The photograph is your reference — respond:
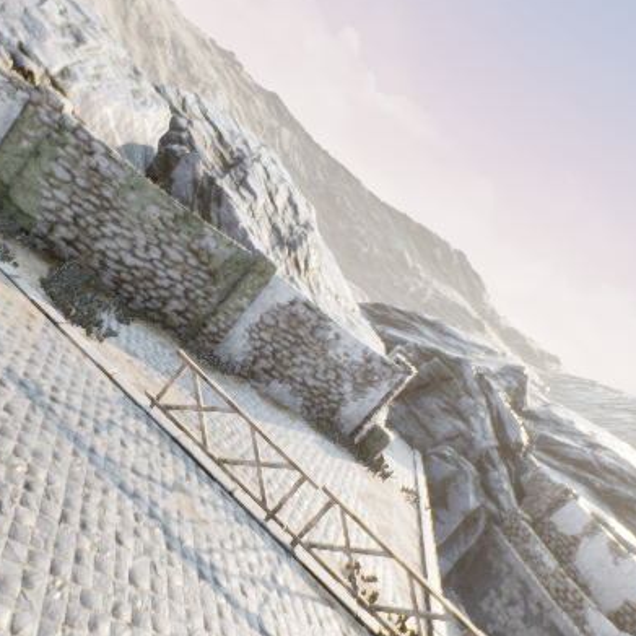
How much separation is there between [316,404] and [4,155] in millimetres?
10671

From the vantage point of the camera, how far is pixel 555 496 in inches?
900

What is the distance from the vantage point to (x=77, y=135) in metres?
11.4

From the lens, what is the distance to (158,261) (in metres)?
13.0

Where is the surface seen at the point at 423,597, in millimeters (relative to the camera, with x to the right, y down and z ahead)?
(2194, 5974, 11294)

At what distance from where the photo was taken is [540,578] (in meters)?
20.2

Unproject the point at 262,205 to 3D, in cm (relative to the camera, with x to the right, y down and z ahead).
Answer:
(-238, -463, 2152)

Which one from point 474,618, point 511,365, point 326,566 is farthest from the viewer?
point 511,365

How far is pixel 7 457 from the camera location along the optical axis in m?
5.86

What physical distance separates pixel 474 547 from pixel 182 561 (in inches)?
749

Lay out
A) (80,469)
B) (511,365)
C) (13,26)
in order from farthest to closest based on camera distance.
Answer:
(511,365)
(13,26)
(80,469)

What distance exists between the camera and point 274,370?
15.2 meters

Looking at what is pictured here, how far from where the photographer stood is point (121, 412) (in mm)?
8599

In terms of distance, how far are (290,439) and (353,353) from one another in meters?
3.62

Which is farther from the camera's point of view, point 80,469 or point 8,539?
point 80,469

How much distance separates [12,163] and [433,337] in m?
27.2

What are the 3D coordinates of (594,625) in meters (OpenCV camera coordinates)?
(8.88, 10.03, 17.83)

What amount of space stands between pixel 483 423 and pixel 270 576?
1904 cm

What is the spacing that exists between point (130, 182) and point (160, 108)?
207 inches

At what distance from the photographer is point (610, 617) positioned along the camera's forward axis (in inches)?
731

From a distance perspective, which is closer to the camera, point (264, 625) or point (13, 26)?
point (264, 625)

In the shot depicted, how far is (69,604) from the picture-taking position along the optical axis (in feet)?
16.1
